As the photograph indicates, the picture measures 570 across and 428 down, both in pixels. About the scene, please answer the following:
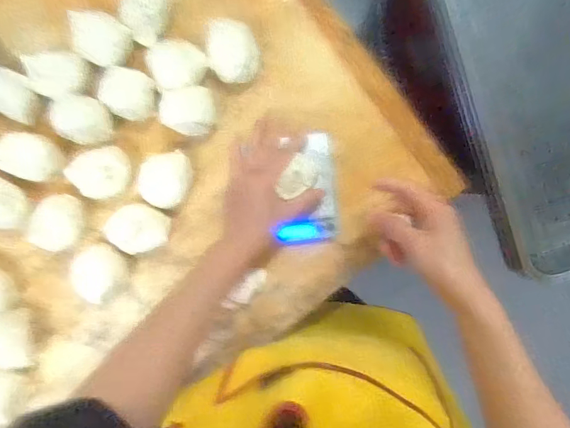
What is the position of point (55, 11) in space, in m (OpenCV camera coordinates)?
(-0.271, -0.240, 0.484)

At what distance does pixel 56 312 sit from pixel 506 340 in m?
0.491

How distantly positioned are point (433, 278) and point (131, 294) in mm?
342

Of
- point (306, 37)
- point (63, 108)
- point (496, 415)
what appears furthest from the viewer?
point (306, 37)

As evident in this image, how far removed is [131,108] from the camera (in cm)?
46.1

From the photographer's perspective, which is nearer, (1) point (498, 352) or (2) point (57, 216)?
(1) point (498, 352)

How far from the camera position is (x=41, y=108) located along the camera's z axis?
17.86 inches

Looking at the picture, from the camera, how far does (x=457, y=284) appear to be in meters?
0.369

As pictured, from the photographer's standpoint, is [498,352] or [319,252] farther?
[319,252]

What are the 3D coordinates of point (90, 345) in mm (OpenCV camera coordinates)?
(-235, 158, 493)

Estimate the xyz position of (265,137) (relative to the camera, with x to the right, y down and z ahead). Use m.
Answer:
(-0.023, -0.088, 0.469)

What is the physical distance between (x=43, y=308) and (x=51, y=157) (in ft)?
0.602

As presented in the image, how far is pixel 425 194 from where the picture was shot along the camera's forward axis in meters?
0.389

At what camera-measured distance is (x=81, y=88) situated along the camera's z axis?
1.469 feet

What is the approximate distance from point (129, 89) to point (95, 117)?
0.159 feet

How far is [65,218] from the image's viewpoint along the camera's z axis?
0.475m

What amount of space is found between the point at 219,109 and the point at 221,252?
181 millimetres

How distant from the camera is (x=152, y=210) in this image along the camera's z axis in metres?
0.473

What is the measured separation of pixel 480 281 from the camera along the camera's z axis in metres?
0.365

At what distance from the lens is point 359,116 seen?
1.634ft

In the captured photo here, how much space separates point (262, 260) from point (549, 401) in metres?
0.302

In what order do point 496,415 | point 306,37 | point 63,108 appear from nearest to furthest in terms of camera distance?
point 496,415
point 63,108
point 306,37

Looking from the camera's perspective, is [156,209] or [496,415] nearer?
[496,415]
